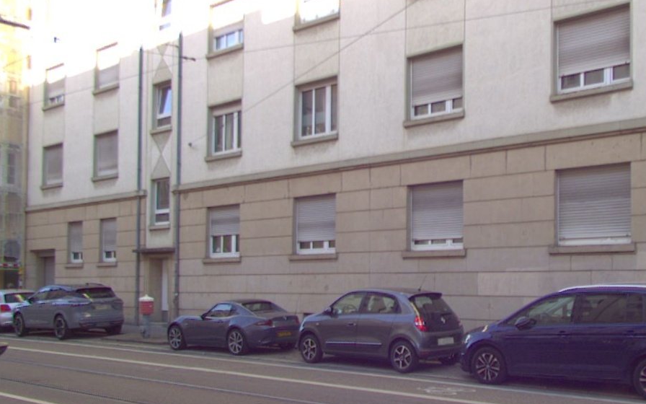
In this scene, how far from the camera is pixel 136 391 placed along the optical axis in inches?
408

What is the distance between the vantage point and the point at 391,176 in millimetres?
18567

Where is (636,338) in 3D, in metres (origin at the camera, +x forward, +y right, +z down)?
(9.91, 4.55, 1.91)

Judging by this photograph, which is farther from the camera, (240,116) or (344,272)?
(240,116)

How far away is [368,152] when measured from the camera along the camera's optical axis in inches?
757

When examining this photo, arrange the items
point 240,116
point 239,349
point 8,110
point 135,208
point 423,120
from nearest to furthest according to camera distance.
point 239,349 < point 423,120 < point 240,116 < point 135,208 < point 8,110

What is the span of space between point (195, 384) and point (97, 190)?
19.2 m

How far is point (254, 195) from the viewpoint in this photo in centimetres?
2235

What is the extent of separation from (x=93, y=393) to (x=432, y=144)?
10360 millimetres

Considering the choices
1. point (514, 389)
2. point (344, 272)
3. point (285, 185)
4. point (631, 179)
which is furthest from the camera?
point (285, 185)

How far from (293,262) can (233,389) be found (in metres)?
10.4

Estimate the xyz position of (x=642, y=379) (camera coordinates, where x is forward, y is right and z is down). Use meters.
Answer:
(9.81, 4.61, 2.47)

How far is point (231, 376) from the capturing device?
1246 centimetres

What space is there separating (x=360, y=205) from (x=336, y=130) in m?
2.38

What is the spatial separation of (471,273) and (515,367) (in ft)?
18.0

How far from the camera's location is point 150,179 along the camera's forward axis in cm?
2648

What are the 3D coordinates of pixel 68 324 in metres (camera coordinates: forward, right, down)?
(21.78, -7.39, 3.50)

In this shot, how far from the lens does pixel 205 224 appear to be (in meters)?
24.0

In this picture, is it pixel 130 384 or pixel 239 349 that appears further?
pixel 239 349

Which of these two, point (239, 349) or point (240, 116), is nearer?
point (239, 349)

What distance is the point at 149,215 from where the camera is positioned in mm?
26331

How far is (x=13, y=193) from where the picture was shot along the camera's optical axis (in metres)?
32.5

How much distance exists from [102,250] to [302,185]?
1120cm
